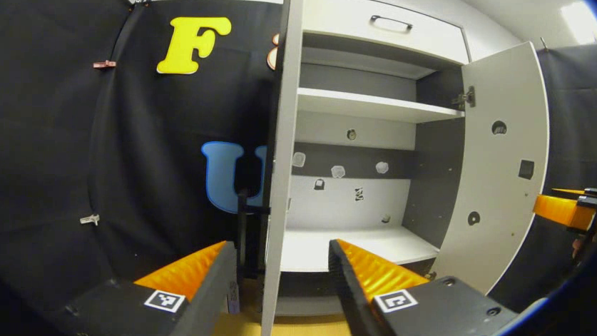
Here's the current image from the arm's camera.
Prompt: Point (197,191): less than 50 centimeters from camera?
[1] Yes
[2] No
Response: 2

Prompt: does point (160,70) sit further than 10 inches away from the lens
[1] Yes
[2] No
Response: 1

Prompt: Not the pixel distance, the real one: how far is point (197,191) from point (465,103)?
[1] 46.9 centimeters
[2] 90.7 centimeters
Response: 2

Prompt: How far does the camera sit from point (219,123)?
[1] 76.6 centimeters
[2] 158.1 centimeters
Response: 1

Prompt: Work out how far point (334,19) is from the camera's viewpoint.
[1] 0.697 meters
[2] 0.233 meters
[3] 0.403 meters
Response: 3

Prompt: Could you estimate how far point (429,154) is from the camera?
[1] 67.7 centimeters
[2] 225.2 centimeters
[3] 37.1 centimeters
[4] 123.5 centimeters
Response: 1

